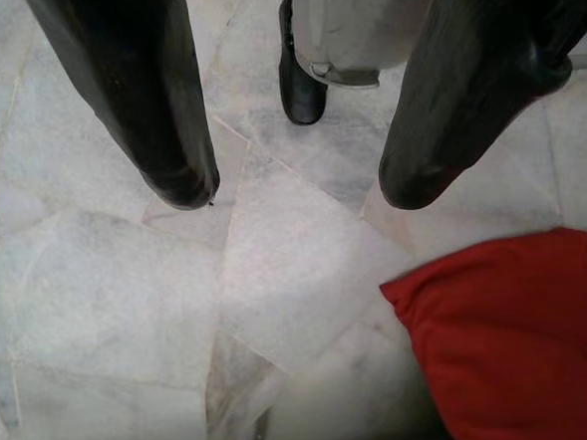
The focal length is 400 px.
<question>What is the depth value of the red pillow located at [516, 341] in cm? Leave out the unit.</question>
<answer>50.8</answer>
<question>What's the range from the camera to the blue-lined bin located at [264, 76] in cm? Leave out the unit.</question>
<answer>Blue-lined bin not visible</answer>
